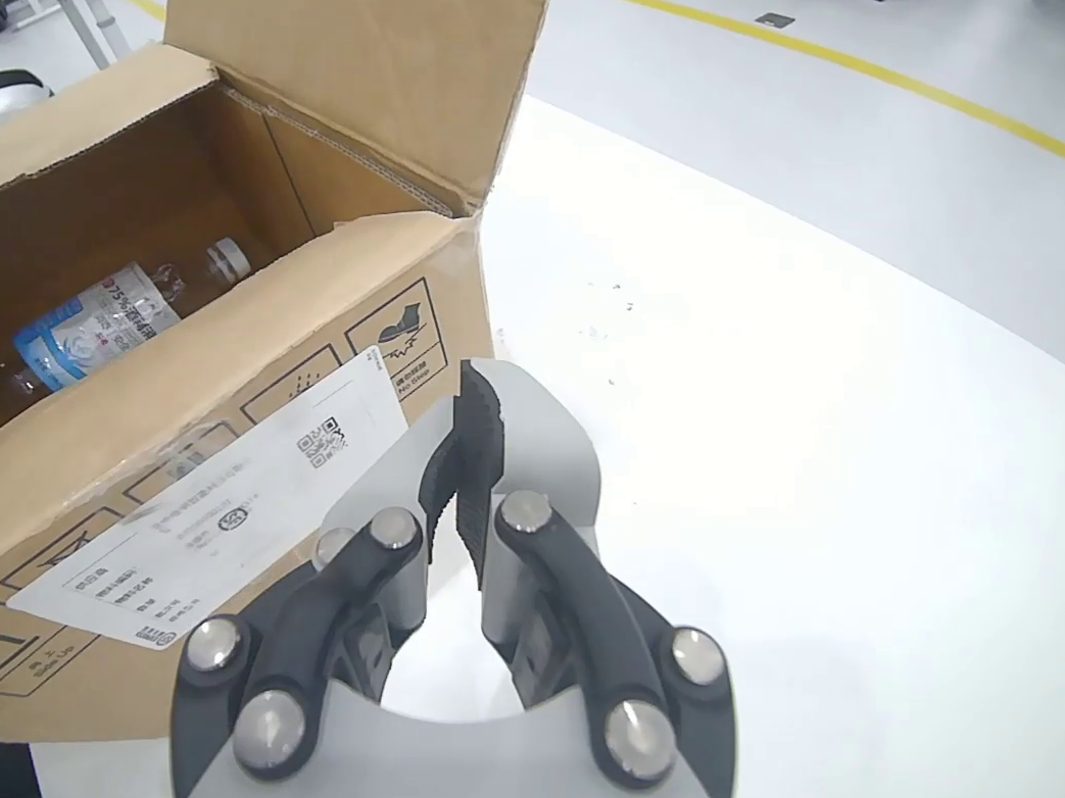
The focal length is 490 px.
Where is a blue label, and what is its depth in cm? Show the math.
Pixel: (97, 322)
Edge pixels: (28, 368), (157, 291)
Apparent span = sqrt((157 - 28)^2 + (368 - 291)^2) = 150 px
Physical span: about 8.4 cm
Distance from the camera = focal length * physical span / apparent span = 490 * 8.4 / 150 = 27.4 cm
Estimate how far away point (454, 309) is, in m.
0.180
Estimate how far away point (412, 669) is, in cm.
23.8
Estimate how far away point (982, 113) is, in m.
1.369
